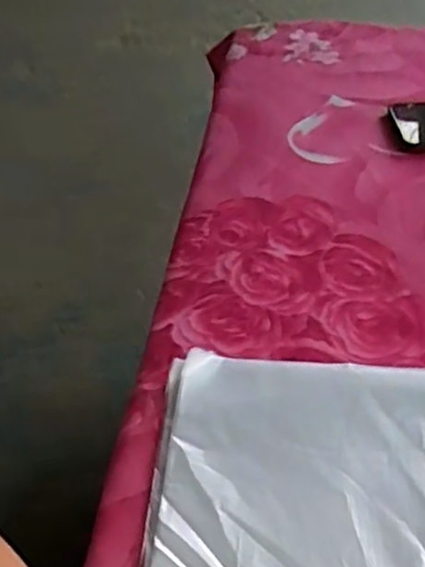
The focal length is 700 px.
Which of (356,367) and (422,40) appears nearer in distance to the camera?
(356,367)

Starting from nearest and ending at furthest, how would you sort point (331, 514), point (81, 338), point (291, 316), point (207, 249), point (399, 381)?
1. point (331, 514)
2. point (399, 381)
3. point (291, 316)
4. point (207, 249)
5. point (81, 338)

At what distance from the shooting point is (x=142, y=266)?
1331 mm

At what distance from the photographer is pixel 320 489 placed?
1.254ft

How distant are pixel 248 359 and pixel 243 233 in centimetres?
13.2

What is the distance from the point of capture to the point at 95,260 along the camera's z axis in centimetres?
134.2

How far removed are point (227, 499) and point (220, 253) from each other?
0.216m

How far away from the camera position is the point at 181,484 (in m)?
0.390

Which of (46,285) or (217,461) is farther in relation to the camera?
(46,285)

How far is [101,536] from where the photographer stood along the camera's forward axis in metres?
0.381

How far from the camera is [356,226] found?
549 millimetres

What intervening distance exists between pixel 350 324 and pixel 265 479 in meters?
0.133

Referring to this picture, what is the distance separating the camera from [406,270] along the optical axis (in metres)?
0.510

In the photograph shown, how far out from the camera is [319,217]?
0.556m

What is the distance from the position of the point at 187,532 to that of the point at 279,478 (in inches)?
2.34

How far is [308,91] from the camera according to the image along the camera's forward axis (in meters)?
0.688

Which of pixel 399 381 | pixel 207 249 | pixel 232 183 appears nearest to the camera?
pixel 399 381

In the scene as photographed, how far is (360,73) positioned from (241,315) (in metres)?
0.348

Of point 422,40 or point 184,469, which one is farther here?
point 422,40

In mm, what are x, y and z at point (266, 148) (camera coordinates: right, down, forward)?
(48, -119, 627)

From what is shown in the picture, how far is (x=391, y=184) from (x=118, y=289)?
2.698 ft

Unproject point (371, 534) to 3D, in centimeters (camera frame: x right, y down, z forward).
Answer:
(8.5, 13.4, 36.2)

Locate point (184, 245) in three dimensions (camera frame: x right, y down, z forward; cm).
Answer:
(-2.1, -2.9, 55.6)
